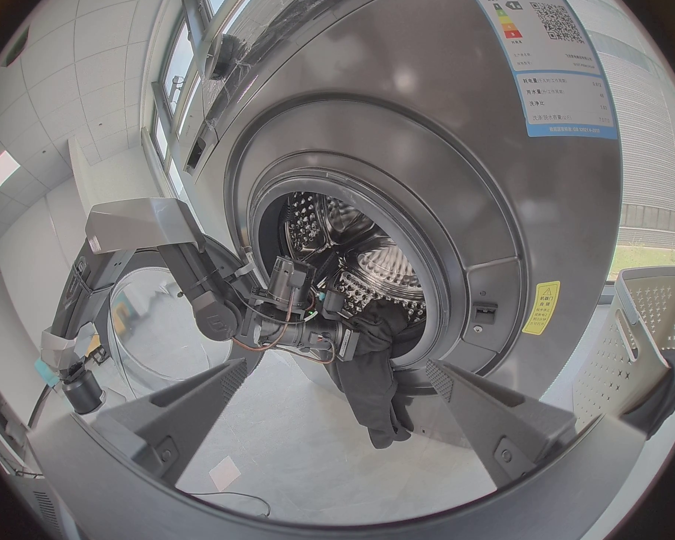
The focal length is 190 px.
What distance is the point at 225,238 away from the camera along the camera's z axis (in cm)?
38.2

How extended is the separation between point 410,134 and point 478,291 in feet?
0.441

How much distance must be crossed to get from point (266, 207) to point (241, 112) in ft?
0.405

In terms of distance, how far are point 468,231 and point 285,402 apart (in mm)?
753

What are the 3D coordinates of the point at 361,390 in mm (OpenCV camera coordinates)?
(43, 208, 300)

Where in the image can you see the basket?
(643, 335)

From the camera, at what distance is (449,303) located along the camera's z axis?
0.164 metres

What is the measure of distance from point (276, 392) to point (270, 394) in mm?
22

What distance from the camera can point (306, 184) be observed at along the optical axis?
0.599 ft

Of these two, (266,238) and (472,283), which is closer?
(472,283)

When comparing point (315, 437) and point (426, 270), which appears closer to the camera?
point (426, 270)

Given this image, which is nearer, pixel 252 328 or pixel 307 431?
pixel 252 328

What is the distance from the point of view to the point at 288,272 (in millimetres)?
234

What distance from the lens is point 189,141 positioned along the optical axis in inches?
9.83

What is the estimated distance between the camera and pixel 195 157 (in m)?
0.272

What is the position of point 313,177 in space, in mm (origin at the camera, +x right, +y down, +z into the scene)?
(-23, -89, 174)

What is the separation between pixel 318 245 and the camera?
61.9 centimetres

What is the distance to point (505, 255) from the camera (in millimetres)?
112
